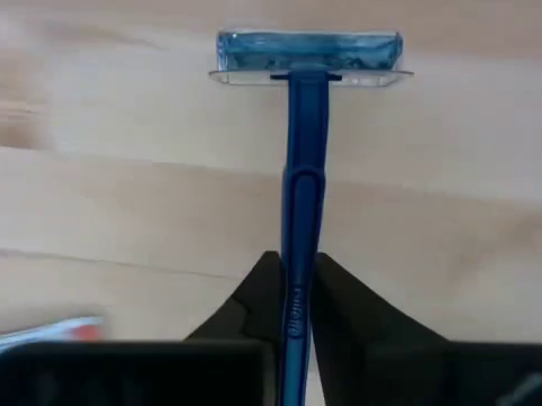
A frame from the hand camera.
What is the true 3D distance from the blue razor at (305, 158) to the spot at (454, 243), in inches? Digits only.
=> 3.0
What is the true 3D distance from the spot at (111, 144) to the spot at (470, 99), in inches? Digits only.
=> 4.8
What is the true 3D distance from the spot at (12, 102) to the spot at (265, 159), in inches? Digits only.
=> 3.7
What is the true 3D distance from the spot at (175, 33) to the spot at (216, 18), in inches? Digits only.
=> 0.6
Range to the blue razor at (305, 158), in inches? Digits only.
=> 3.5
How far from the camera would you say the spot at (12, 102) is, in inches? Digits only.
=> 5.0
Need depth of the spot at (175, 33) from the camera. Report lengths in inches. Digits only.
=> 4.6
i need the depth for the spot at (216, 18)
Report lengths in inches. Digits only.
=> 4.5
